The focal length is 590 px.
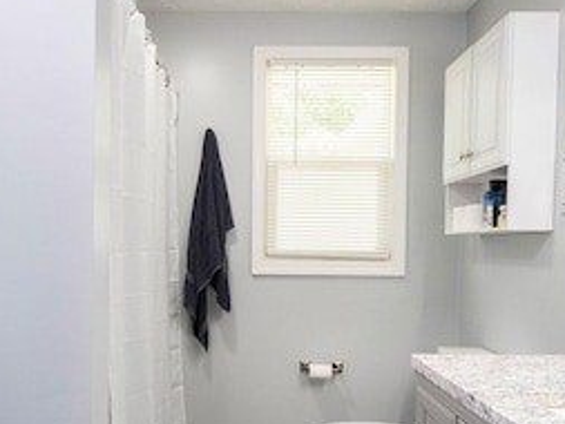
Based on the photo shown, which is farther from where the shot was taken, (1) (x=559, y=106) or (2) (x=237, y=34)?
(2) (x=237, y=34)

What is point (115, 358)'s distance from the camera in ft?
4.94

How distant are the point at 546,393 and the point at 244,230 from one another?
1856mm

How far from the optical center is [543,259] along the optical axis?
7.09 ft

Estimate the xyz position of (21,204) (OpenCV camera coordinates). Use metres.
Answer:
(-0.48, -0.01, 1.03)

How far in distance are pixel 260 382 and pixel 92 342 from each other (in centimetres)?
193

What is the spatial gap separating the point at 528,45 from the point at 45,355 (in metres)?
1.85

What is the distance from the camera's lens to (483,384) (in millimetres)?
1292

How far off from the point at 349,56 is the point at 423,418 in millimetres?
1909

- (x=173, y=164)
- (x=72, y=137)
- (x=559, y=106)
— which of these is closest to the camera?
(x=72, y=137)

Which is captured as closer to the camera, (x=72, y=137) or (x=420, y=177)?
(x=72, y=137)

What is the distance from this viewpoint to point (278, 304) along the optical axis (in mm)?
2885

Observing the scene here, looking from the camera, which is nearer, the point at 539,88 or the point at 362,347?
the point at 539,88

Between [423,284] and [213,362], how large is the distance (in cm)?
111

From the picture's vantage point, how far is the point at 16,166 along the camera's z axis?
104 cm

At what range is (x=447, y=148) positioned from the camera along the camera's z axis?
265 centimetres

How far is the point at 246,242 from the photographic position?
9.55 ft

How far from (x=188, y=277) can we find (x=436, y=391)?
1542 mm

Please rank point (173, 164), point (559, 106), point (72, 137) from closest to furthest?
point (72, 137) → point (559, 106) → point (173, 164)

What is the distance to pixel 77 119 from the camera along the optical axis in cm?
105

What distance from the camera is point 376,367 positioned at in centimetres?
287

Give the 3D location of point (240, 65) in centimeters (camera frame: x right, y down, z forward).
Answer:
(-22, -70, 295)

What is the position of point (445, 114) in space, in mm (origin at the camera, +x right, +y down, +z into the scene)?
(699, -409, 2710)
